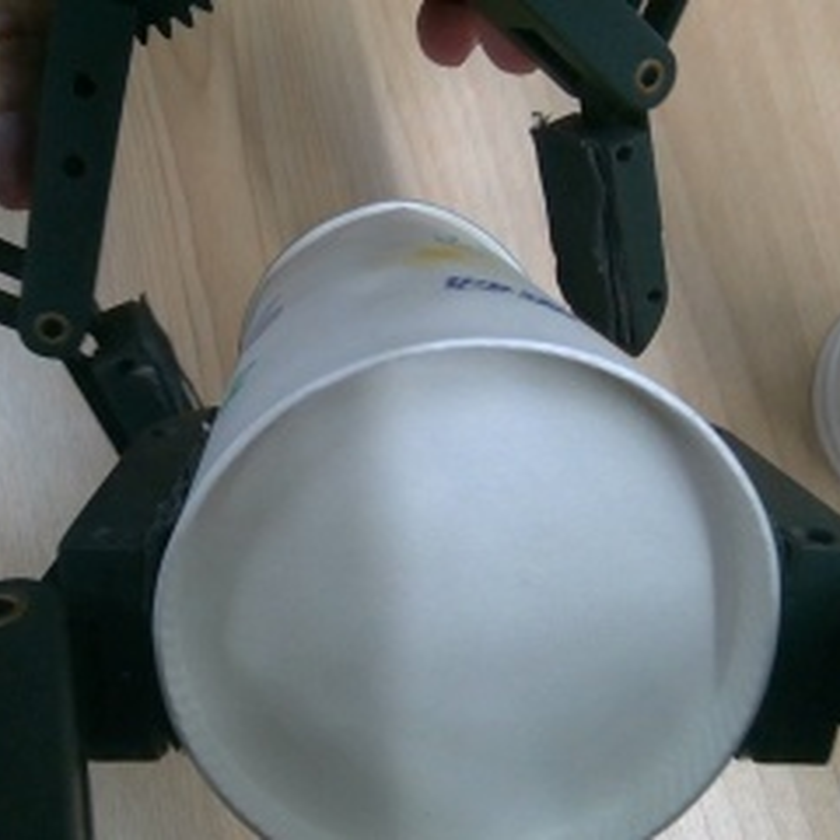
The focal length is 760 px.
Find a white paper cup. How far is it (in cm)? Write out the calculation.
Pixel: (467, 603)
Edges: (183, 521), (764, 521)
Size in pixels = 764 − 183 = 581 px
Real size ≈ 5.3 cm
Depth = focal length × real size / size in pixels = 760 × 5.3 / 581 = 6.9 cm
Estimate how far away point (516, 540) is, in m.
0.070
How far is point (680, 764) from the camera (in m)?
0.075
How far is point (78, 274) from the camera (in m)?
0.110
